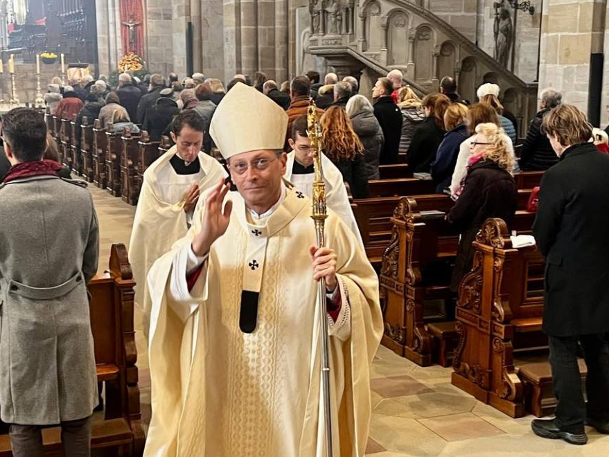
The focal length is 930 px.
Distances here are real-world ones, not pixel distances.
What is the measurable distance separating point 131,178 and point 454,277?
728cm

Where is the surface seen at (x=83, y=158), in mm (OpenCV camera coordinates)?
(-3874, -1234, 16225)

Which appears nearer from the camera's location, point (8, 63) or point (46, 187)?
point (46, 187)

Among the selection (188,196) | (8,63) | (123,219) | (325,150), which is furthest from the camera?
(8,63)

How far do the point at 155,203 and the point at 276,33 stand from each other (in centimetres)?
1348

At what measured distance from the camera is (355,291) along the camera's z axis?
315cm

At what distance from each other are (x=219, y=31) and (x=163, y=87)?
5.67m

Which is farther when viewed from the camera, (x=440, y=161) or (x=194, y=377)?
(x=440, y=161)

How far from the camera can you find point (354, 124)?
319 inches

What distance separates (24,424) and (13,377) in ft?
0.72

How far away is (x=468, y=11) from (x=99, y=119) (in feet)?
20.6

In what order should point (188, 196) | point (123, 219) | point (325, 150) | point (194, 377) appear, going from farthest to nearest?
point (123, 219) > point (325, 150) > point (188, 196) > point (194, 377)

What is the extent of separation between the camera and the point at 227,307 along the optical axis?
125 inches

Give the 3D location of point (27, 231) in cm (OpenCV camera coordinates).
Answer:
(-116, 1, 387)

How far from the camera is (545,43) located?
1071 cm

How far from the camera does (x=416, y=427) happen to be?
5.47 m

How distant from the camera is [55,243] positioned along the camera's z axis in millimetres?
3928

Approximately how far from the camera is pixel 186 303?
10.1 feet

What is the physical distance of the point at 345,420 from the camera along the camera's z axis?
3285 millimetres

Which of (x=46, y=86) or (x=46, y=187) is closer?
(x=46, y=187)

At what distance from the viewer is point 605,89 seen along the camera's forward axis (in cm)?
1009

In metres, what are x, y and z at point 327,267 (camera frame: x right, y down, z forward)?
(0.07, 0.12, 2.77)

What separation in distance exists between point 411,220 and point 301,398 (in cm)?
367
